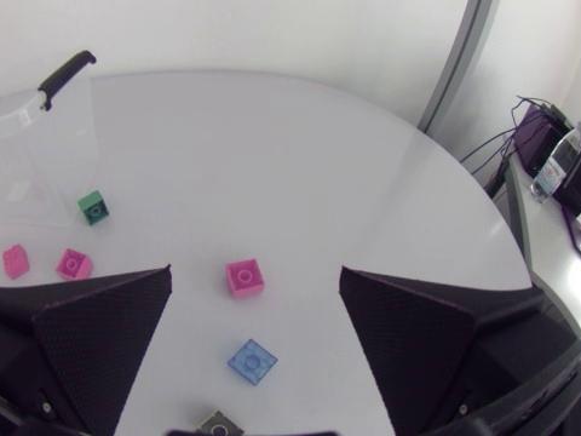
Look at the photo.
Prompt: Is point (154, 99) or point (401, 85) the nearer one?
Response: point (154, 99)

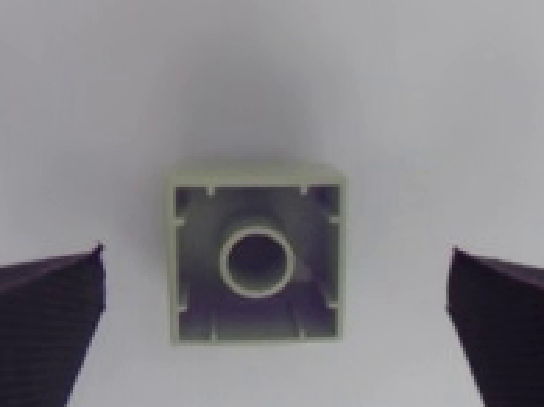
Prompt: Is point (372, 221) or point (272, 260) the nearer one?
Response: point (272, 260)

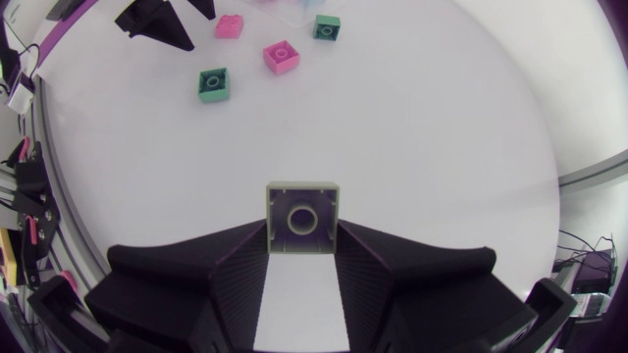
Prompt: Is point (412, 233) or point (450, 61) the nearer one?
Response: point (412, 233)

